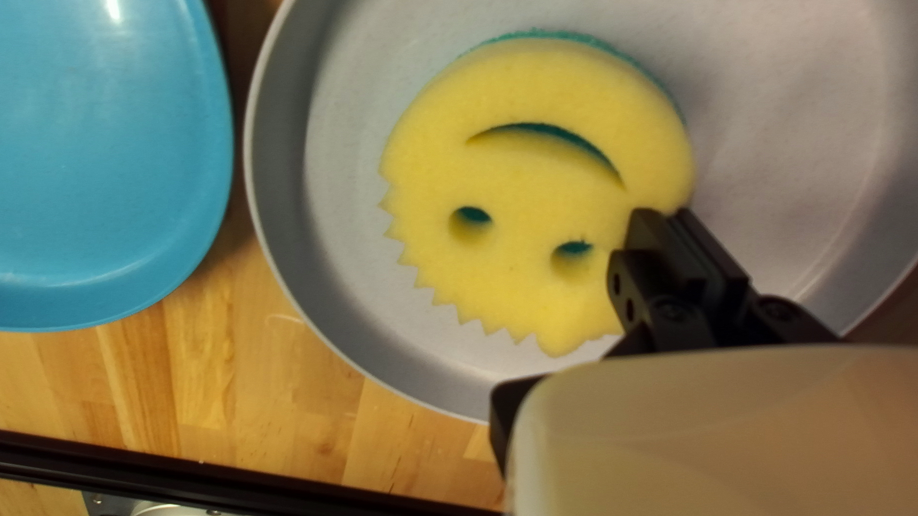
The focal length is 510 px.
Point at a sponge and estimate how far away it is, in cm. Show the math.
Pixel: (516, 182)
Endpoints: (460, 323), (598, 48)
Size in the image = sqrt((598 - 460)**2 + (323 - 48)**2) = 308 px
Real size ~ 10.2 cm
Distance from the camera = focal length * real size / size in the image = 510 * 10.2 / 308 = 16.9 cm
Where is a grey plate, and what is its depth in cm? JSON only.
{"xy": [765, 123], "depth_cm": 18.5}
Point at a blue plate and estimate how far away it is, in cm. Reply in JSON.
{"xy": [105, 173], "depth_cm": 20.6}
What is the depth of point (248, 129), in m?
0.168
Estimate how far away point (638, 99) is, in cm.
13.6
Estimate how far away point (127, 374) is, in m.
0.285
